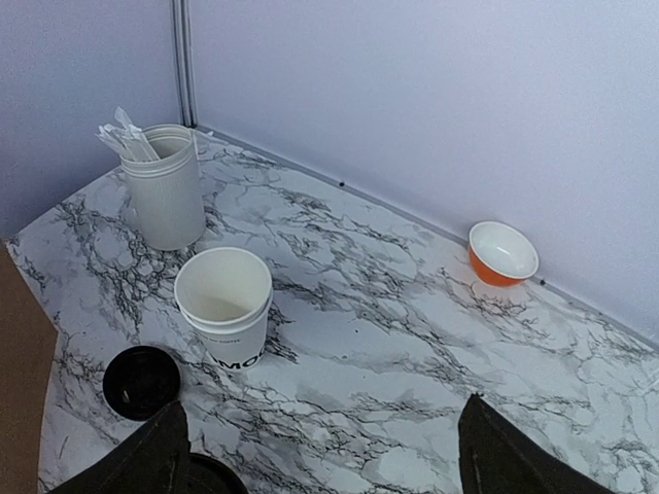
Q: How far is pixel (216, 79) from where the picture was taken (centimeters)?
A: 70.6
Q: Q: distance between pixel (186, 247) and pixel (574, 109) (centimeters)?
A: 58.6
Q: I want to know how far pixel (186, 247) is from the camera. Report lengths in centimeters.
A: 50.5
Q: Is pixel (429, 291) farther from the camera than pixel (401, 168), or is it the other way around?
A: pixel (401, 168)
Q: Is the distance from the camera to pixel (574, 109) greater than the distance to pixel (16, 317)? (yes/no)
A: yes
Q: Looking at this photo, what's the depth of pixel (375, 312) (centimeters)?
A: 45.2
Q: What's the straight distance from pixel (429, 291) over to pixel (401, 168) (centimeters)?
A: 22.3
